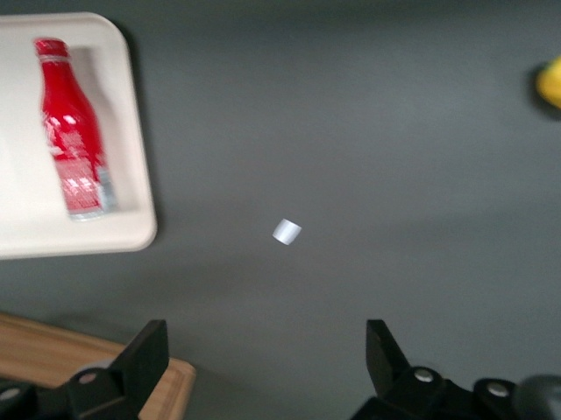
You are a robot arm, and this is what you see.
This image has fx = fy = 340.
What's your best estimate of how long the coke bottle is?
around 18.8 centimeters

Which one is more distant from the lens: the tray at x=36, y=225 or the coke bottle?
the tray

